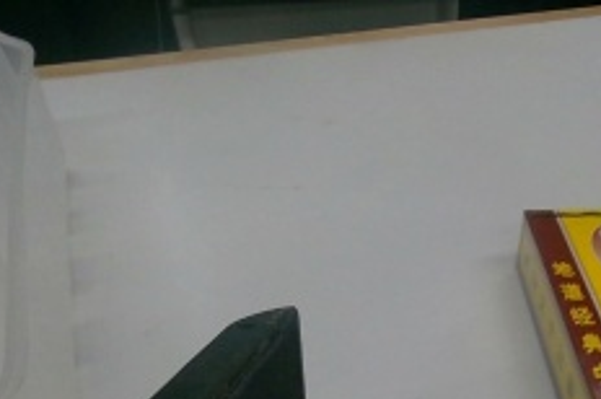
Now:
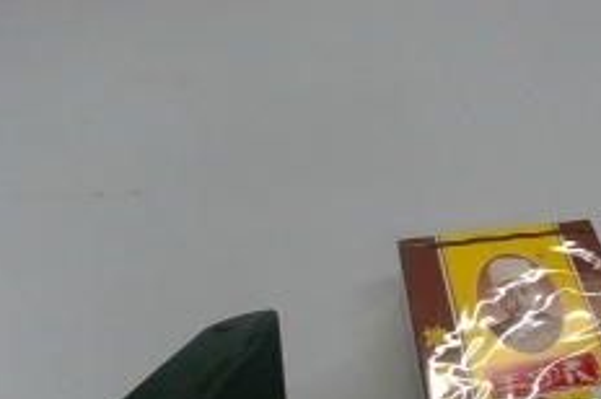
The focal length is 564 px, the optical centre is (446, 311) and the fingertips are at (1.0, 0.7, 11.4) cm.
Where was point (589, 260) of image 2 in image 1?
out of view
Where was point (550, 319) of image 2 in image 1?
out of view
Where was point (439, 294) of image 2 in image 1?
[561, 244]
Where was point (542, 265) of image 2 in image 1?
out of view
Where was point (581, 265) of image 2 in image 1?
out of view
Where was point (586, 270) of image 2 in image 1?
out of view
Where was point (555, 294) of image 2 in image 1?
out of view
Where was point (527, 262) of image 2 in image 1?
out of view
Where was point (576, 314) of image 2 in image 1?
out of view
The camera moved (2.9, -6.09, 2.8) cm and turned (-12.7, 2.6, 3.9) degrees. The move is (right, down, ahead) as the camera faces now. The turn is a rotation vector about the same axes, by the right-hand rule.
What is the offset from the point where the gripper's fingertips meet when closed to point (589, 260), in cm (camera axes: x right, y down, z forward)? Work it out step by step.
Match in image 1: out of view, so can't triangulate
Estimated depth ≈ 16.0 cm
Right of the camera = (x - centre x) × depth / focal length = (589 - 446) × 16.0 / 564 = 4.1 cm
Down from the camera = (y - centre y) × depth / focal length = (260 - 311) × 16.0 / 564 = -1.4 cm
Offset = (right, down, depth) - fingertips = (4.1, -1.4, 16.0) - (1.0, 0.7, 11.4) = (3.1, -2.1, 4.6) cm
Between the fingers? no
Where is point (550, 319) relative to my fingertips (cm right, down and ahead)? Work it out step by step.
Match in image 1: out of view, so can't triangulate
Estimated depth ≈ 14.8 cm
Right of the camera = (x - centre x) × depth / focal length = (550 - 446) × 14.8 / 564 = 2.7 cm
Down from the camera = (y - centre y) × depth / focal length = (319 - 311) × 14.8 / 564 = 0.2 cm
Offset = (right, down, depth) - fingertips = (2.7, 0.2, 14.8) - (1.0, 0.7, 11.4) = (1.7, -0.5, 3.4) cm
Between the fingers? no
